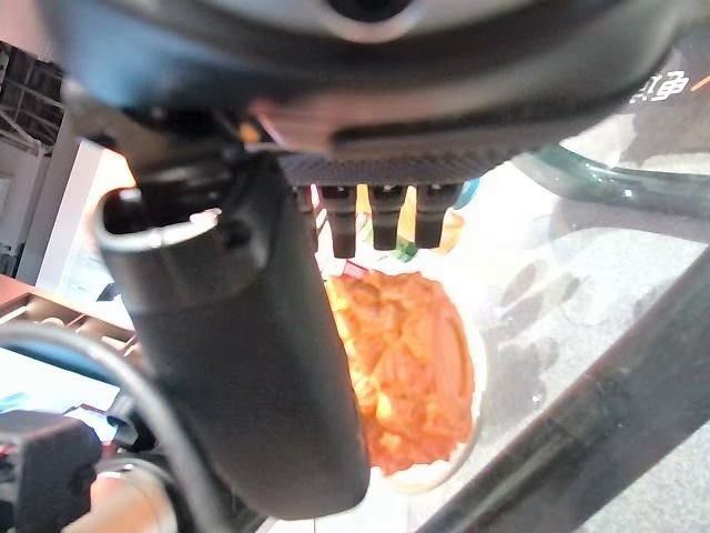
Q: How far into the scene is the spot at (647, 252), counting from the camera?
A: The depth of the spot at (647, 252) is 0.231 meters.
Q: is the camera less than 0.032 meters away from the spot at (222, 448)
A: Nope.
Q: In this picture, how far from the camera is the spot at (650, 287)?
A: The camera is separated from the spot at (650, 287) by 0.222 meters.
Q: Compute the depth of the spot at (543, 305) in camera coordinates.
A: From where the picture was taken, the spot at (543, 305) is about 0.284 meters away.
Q: What's the camera's distance to the spot at (560, 231)?
A: The scene depth at the spot at (560, 231) is 0.303 meters.
